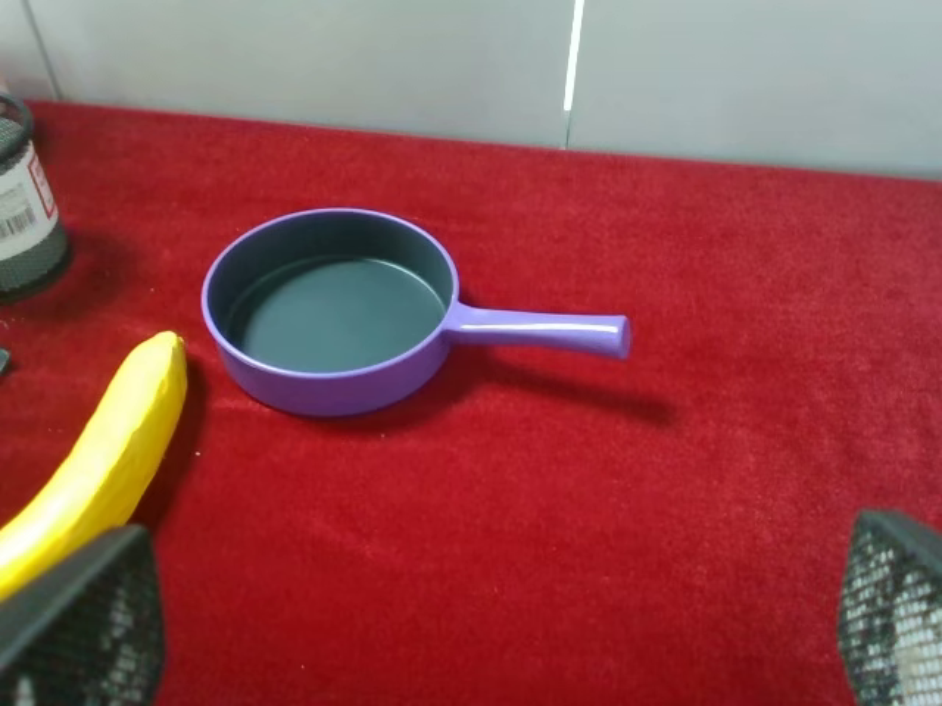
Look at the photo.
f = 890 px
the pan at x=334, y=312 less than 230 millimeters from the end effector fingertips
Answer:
no
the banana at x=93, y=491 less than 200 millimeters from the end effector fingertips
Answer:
no
